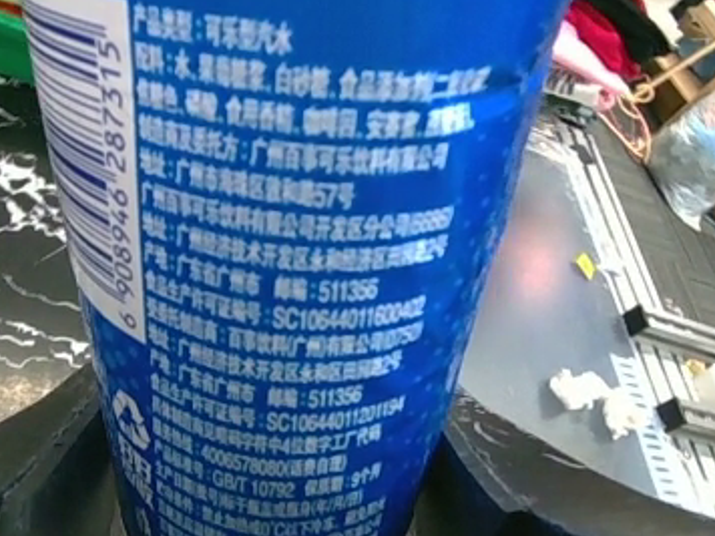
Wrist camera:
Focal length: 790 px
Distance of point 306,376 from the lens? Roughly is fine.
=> 7 centimeters
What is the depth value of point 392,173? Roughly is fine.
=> 6 centimeters
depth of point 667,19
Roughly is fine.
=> 139 centimeters
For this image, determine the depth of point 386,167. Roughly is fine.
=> 6 centimeters
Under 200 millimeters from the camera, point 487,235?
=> yes
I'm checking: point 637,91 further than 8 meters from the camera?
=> no
